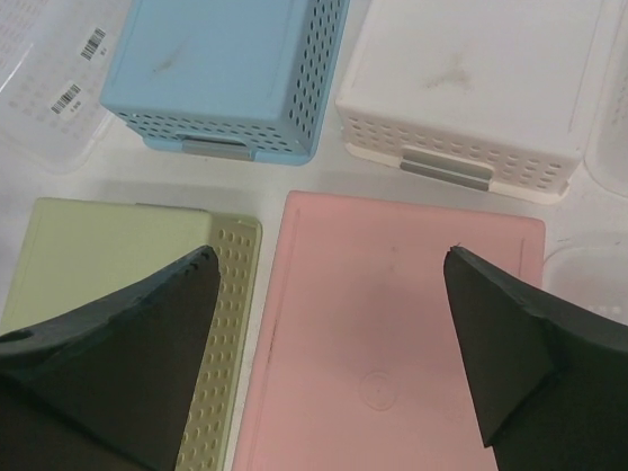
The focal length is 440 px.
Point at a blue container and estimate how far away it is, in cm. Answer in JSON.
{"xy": [223, 64], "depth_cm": 38.9}
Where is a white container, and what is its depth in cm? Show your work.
Location: (473, 82)
Edge pixels: (370, 9), (603, 72)
Apparent span = sqrt((603 - 370)^2 + (72 - 9)^2) = 241 px
Physical span ≈ 18.6 cm
Distance from the camera = focal length * physical span / apparent span = 440 * 18.6 / 241 = 34.0 cm
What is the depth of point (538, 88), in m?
0.317
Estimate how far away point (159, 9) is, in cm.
42.2
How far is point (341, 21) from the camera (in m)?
0.465
